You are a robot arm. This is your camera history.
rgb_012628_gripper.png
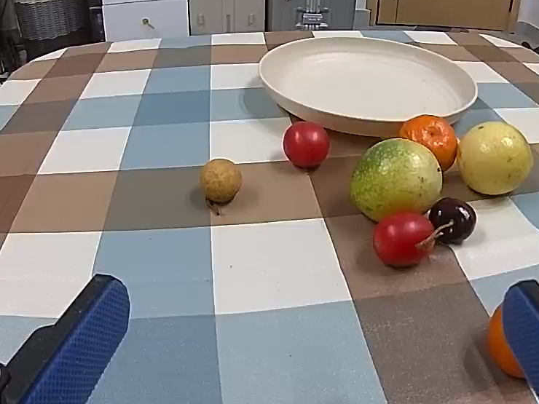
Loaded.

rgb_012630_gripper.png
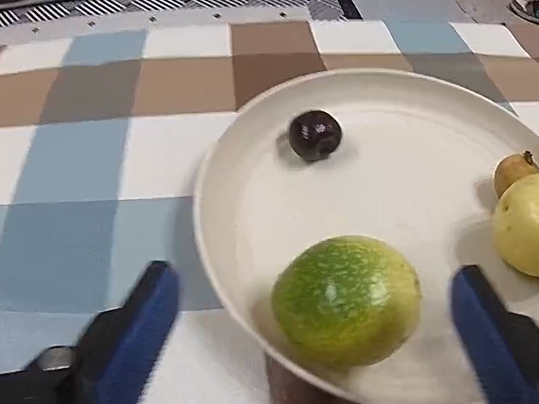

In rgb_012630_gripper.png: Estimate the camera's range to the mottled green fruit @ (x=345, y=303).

The picture puts the mottled green fruit @ (x=345, y=303) at a depth of 13.7 centimeters.

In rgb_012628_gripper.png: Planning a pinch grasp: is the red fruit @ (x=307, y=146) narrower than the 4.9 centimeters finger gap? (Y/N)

Y

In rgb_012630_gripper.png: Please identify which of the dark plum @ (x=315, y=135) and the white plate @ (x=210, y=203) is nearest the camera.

Looking at the dark plum @ (x=315, y=135) and the white plate @ (x=210, y=203), what sits nearer the lens is the white plate.

